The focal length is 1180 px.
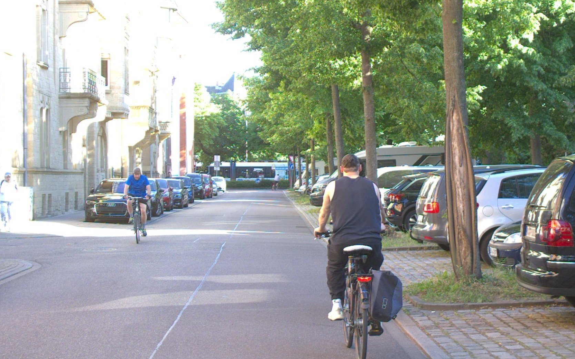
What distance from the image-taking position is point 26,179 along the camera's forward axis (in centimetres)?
3228

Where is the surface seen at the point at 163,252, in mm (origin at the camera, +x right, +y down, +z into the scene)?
(-2470, 1427, 23460)

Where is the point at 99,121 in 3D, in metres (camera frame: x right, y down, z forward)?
(-7.75, -2.37, 48.88)

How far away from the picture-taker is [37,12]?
39308 millimetres

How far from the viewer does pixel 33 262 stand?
69.8 feet

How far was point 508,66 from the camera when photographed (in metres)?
32.6

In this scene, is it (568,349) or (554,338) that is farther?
(554,338)

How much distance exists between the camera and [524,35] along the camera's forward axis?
108 ft

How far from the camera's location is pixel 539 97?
3523 centimetres

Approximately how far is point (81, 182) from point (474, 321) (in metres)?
35.6

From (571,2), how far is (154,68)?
3668 centimetres

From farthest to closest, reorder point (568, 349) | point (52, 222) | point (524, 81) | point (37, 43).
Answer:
1. point (37, 43)
2. point (52, 222)
3. point (524, 81)
4. point (568, 349)

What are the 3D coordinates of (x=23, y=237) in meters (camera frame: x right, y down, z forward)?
(-6.78, 1.47, 30.38)

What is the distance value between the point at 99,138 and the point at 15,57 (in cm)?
1690

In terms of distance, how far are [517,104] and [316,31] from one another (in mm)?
7579

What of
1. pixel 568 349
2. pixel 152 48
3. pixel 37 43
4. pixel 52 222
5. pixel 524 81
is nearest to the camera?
pixel 568 349

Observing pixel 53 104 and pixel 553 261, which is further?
pixel 53 104

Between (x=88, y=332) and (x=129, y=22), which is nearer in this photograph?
(x=88, y=332)

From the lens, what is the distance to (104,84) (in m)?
45.8

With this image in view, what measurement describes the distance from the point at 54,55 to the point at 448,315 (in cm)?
3118

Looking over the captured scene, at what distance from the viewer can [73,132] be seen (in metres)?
44.9

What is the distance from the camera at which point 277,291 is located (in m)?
15.9

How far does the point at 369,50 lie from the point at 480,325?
16.2 meters
